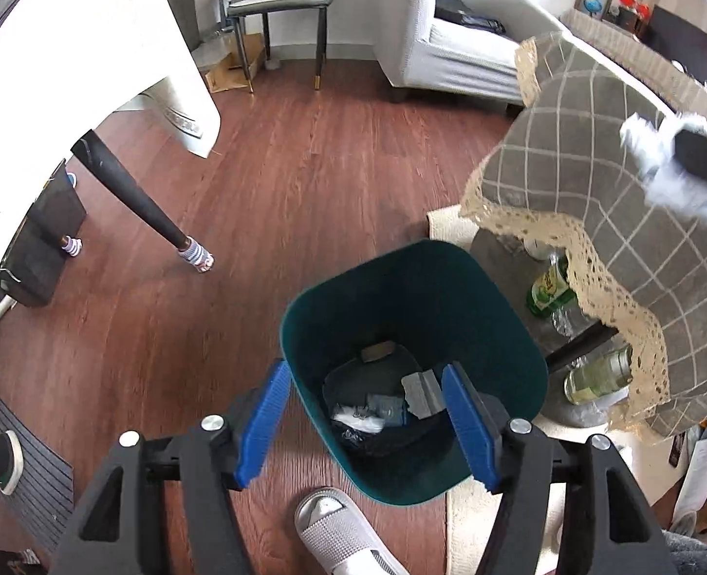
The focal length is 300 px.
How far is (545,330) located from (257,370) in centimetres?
51.4

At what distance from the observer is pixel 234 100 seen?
1.012 meters

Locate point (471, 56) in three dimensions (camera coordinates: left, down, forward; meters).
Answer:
(-0.402, -0.806, 0.752)

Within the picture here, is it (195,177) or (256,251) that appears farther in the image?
(195,177)

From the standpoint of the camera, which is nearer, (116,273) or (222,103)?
(116,273)

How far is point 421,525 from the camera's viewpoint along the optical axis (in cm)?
38.5

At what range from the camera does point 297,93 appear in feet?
3.368

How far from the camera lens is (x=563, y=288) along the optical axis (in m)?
0.358

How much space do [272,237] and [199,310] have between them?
23.2 centimetres

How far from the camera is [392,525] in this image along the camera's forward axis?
0.386 metres

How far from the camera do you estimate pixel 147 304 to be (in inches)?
22.16

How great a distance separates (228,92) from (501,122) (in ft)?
3.961

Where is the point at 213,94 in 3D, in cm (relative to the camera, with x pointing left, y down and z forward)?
(65.1, -88.3, 106.0)

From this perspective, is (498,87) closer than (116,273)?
No

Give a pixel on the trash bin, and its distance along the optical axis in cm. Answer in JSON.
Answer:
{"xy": [415, 282], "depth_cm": 37.4}

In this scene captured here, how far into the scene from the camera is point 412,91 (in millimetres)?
1071

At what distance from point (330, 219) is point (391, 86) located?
2.500 feet

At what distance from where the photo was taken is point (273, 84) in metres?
1.086

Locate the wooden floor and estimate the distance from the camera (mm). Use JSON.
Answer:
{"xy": [269, 200], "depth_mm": 718}
